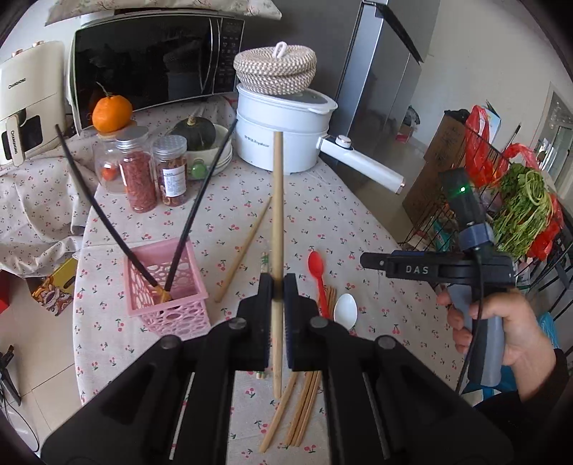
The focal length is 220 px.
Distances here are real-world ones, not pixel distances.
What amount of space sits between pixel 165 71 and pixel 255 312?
1.853ft

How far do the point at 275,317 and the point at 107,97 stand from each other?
0.44m

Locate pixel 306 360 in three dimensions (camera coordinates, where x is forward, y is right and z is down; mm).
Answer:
(66, 10, 48)

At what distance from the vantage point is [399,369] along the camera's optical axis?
0.159ft

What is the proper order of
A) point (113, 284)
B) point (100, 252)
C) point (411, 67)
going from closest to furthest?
point (113, 284)
point (100, 252)
point (411, 67)

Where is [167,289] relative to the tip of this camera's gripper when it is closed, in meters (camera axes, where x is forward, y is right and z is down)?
(0.088, -0.123, 0.038)

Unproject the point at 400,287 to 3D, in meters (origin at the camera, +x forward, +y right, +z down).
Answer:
(0.333, 0.218, 0.110)

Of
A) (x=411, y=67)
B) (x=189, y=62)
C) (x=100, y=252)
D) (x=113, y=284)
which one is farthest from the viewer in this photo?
(x=411, y=67)

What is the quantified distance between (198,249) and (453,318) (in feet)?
1.13

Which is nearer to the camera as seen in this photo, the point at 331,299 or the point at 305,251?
the point at 331,299

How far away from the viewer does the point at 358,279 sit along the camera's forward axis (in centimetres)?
33.6

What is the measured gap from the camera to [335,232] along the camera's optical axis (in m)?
0.41

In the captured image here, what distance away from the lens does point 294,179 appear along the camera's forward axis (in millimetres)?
501

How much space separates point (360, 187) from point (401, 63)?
27.02 inches

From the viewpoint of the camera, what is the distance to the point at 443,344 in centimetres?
24.9

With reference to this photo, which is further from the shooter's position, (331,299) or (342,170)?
(342,170)

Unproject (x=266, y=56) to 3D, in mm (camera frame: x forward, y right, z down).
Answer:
(357, -20, -348)

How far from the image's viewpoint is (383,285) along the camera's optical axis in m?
0.33

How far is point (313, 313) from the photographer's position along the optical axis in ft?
0.28

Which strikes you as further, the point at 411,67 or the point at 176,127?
the point at 411,67

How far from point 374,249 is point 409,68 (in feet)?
2.90

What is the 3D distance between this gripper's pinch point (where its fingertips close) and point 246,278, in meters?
0.19

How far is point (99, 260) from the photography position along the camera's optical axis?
0.26 m

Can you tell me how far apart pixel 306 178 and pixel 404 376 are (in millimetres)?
493

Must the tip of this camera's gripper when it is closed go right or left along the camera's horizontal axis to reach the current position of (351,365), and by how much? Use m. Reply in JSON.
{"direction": "right", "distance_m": 0.023}

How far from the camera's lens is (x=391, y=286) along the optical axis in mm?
334

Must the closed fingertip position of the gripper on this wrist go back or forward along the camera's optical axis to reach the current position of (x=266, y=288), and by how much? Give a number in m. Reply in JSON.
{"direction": "back", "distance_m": 0.027}
